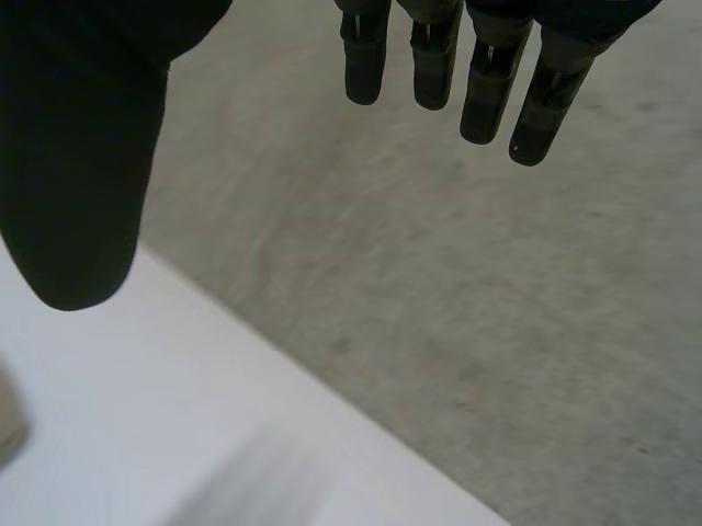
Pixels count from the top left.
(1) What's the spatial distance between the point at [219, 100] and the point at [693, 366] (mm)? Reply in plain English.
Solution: The point at [693, 366] lies at a distance from the point at [219, 100] of about 795 mm.
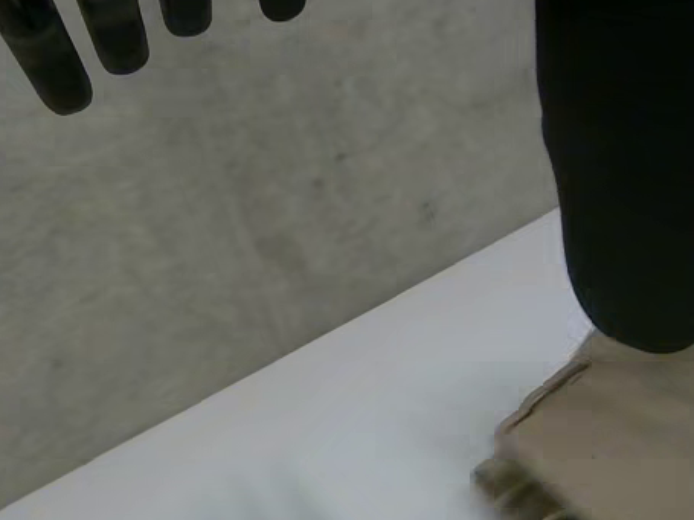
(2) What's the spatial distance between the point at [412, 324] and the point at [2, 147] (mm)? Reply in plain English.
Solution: The point at [2, 147] lies at a distance from the point at [412, 324] of about 412 mm.
